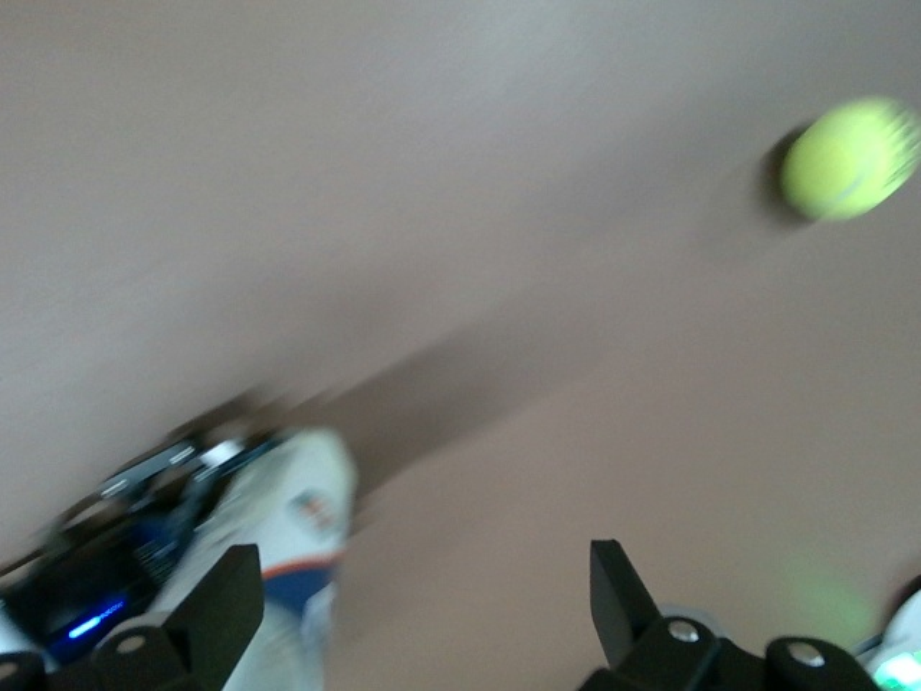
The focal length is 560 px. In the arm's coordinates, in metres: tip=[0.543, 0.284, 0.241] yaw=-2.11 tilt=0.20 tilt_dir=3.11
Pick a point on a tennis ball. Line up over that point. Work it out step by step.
Tennis ball: at (858, 151)
Spot straight below the gripper: (411, 335)
Offset right in the image ~ 0.278 m
Offset up in the image ~ 0.121 m
Image right, in the arm's axes = (cos(yaw), sin(yaw)) = (cos(-2.11), sin(-2.11)) = (-0.513, -0.858)
Image up, in the arm's axes = (-sin(yaw), cos(yaw)) = (0.858, -0.513)
Move = offset right * image right + offset up * image up = 0.278 * (-0.513, -0.858) + 0.121 * (0.858, -0.513) = (-0.039, -0.301) m
Target = tip + move = (0.543, 0.284) + (-0.039, -0.301) = (0.504, -0.017) m
Distance to move = sqrt((-0.039)**2 + (-0.301)**2) = 0.304 m
Lined up already (within 0.02 m)? 0.304 >= 0.02, so no
